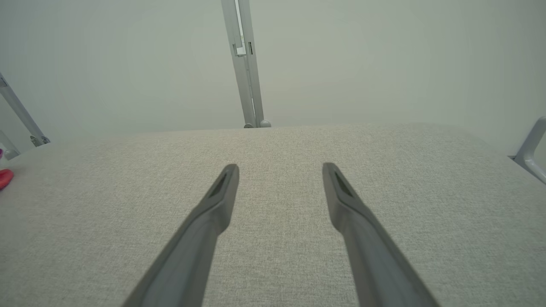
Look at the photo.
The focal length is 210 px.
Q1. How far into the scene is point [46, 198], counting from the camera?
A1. 302 millimeters

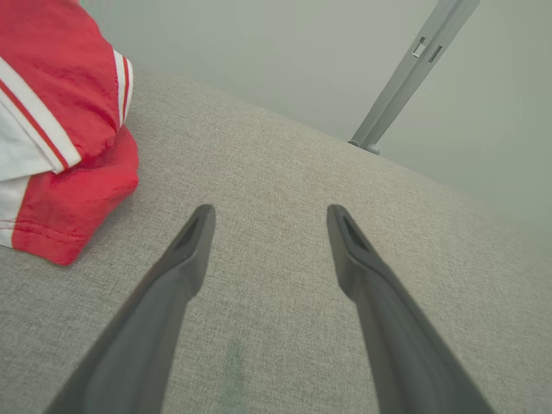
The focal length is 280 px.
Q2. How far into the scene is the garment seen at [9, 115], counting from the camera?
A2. 130 millimeters

